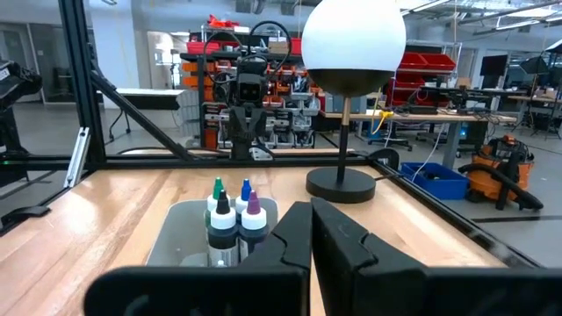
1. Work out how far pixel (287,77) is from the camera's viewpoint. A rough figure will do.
2.3 m.
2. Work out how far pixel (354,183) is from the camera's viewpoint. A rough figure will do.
0.6 m.
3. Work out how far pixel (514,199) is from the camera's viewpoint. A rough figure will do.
2.5 m.
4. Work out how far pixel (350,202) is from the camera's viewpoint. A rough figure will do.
0.6 m.
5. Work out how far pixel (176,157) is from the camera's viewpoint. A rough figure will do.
0.7 m.
